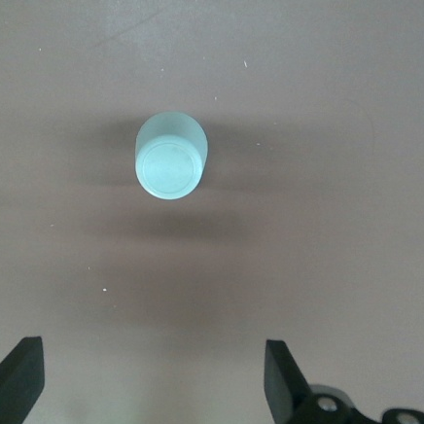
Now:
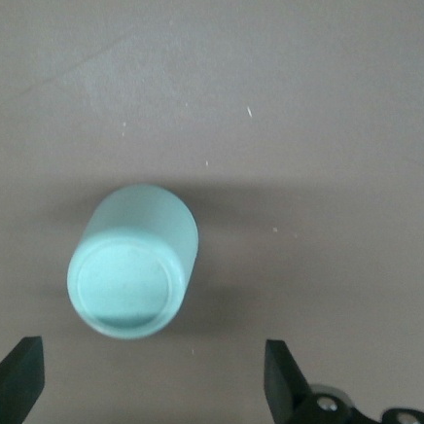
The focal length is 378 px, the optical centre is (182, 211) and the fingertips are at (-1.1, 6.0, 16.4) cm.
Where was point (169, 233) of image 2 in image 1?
[194, 140]
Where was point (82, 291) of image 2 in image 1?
[145, 170]
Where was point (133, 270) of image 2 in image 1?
[175, 159]
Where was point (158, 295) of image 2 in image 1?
[187, 175]
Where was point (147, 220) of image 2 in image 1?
[181, 131]
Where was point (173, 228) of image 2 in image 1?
[196, 138]
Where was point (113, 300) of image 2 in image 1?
[162, 176]
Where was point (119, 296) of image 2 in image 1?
[165, 174]
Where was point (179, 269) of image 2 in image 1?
[199, 162]
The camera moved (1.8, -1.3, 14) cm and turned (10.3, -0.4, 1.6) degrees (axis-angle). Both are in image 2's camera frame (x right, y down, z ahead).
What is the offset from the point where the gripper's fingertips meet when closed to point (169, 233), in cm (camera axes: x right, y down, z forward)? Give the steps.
Same point in image 1: (194, 140)
Lens distortion: small, but there's too little parallax to triangulate reliably
Depth by eye ≈ 18.9 cm
Right of the camera = (x - centre x) × depth / focal length = (169 - 182) × 18.9 / 378 = -0.7 cm
Down from the camera = (y - centre y) × depth / focal length = (233 - 211) × 18.9 / 378 = 1.1 cm
From the fingertips = (right, down, depth) - fingertips = (-0.7, 1.1, 18.9) - (-1.1, 6.0, 16.4) = (0.4, -4.9, 2.5) cm
Between the fingers? no
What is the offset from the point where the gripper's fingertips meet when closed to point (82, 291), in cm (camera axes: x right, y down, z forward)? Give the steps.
Same point in image 1: (145, 170)
Lens distortion: small
With the camera's turn undone = (145, 170) rotated by (-10.3, 0.4, -1.6) degrees = (148, 239)
Parallax in x = 148 - 82 = 66 px
Pixels from centre = 148 - 182 = -34 px
Depth = (focal length × move right - pixels from centre × move ahead) / parallax = (378 × 1.8 - (-34) × 14) / 66 = (680.4 - (-476)) / 66 = 1156.4 / 66 = 17.5 cm
Right of the camera = (x - centre x) × depth / focal length = (82 - 182) × 17.5 / 378 = -4.6 cm
Down from the camera = (y - centre y) × depth / focal length = (291 - 211) × 17.5 / 378 = 3.7 cm
From the fingertips = (right, down, depth) - fingertips = (-4.6, 3.7, 17.5) - (-1.1, 6.0, 16.4) = (-3.5, -2.3, 1.1) cm
Between the fingers? no
